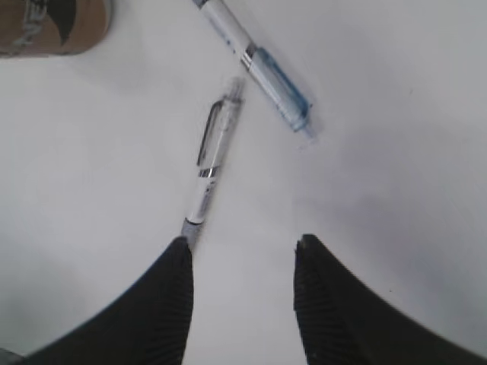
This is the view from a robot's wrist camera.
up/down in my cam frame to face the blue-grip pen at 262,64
Up
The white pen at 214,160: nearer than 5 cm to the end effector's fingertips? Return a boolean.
False
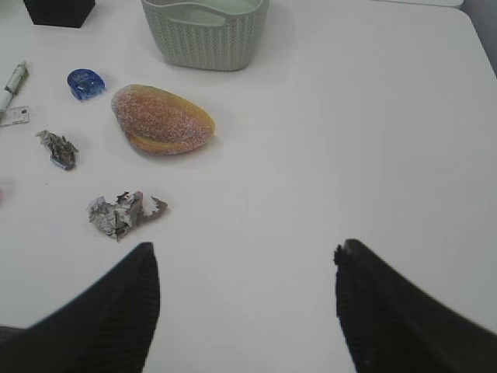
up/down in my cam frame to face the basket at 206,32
Up
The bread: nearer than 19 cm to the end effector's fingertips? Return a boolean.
False
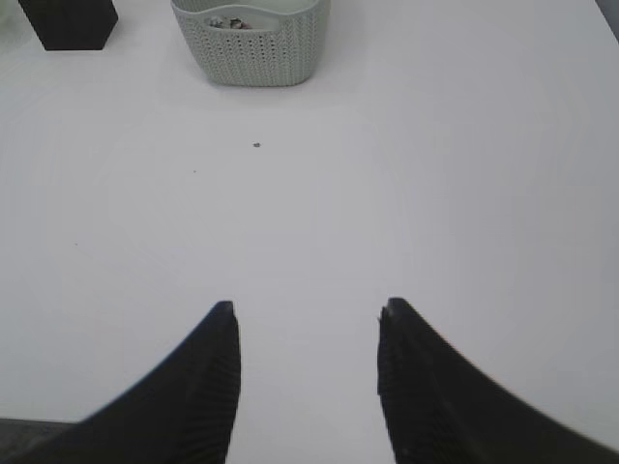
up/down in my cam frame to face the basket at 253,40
Up
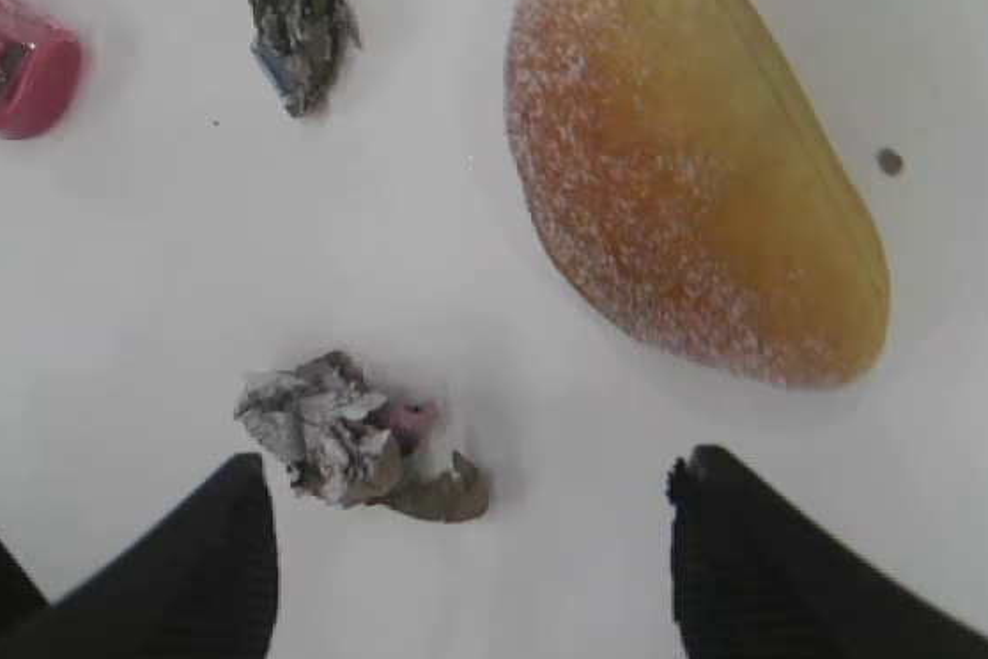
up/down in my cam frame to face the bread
Up
